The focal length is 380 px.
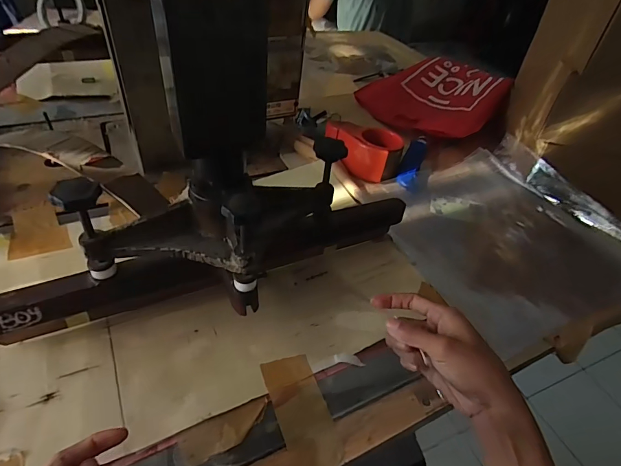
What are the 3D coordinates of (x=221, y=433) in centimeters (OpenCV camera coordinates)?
(-7.9, 17.7, 34.0)

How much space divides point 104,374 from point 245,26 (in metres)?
0.333

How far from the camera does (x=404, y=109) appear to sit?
81.0 centimetres

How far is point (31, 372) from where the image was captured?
366mm

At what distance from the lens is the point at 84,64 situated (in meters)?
0.879

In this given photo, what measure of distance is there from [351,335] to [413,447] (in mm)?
205

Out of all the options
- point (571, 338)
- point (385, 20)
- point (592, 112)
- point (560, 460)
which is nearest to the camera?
point (571, 338)

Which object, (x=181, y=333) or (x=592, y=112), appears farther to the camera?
(x=592, y=112)

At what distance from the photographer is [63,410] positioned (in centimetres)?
34.2

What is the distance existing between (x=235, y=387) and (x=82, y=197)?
0.712 ft

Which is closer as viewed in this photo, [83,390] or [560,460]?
[83,390]

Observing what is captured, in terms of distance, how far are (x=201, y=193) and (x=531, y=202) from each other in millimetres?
560

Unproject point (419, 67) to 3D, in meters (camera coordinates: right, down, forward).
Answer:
(0.248, -0.376, 0.874)

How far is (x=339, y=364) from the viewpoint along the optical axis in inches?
15.59

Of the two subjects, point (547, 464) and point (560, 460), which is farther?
point (560, 460)

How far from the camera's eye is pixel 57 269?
0.460 metres

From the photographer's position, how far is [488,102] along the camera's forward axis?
750 millimetres

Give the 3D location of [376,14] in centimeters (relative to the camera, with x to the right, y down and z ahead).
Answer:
(29.3, -97.6, 172.1)

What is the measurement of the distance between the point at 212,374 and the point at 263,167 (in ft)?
1.283

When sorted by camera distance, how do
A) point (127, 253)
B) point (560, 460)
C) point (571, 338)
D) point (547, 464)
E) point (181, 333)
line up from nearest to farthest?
point (547, 464) → point (127, 253) → point (181, 333) → point (571, 338) → point (560, 460)

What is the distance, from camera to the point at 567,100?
0.551 m

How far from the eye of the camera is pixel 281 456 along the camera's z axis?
1.098 ft

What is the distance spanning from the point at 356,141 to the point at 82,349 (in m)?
0.489
